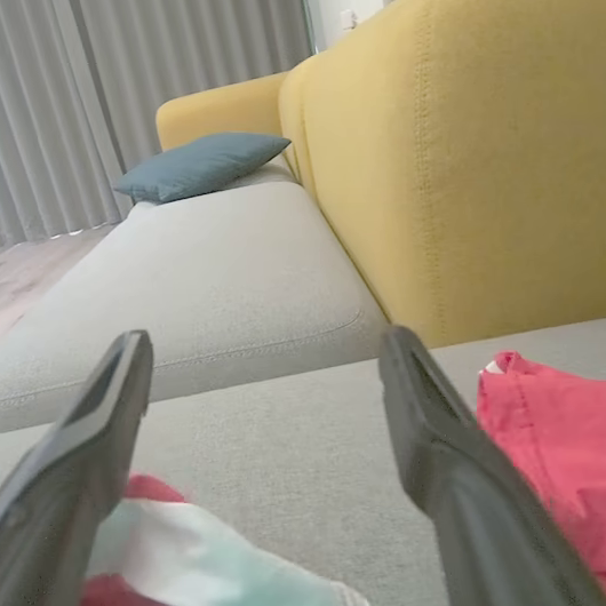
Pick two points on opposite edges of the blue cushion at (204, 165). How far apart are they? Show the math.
True size ≈ 51.5 cm
Edges: (128, 195), (277, 137)
Apparent size = √((277 − 128)² + (195 − 137)²) = 160 px
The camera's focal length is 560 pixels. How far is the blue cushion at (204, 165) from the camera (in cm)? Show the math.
Distance = focal length × true size ÷ apparent size = 560 × 51.5 ÷ 160 = 180.2 cm
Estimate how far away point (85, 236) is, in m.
3.63
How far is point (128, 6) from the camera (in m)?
3.48
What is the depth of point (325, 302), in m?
0.69
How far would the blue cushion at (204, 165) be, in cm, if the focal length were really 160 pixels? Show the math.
Distance = focal length × true size ÷ apparent size = 160 × 51.5 ÷ 160 = 51.5 cm
